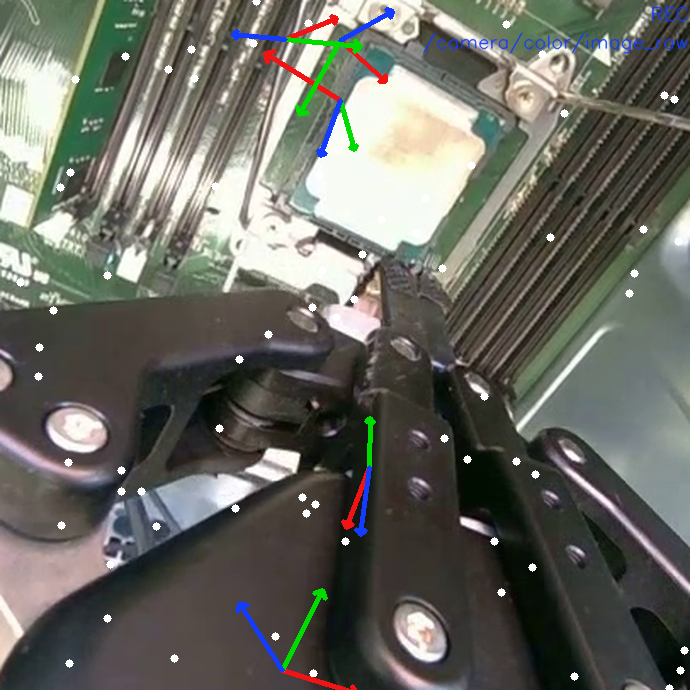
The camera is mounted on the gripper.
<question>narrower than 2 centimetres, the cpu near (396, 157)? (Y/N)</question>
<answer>N</answer>
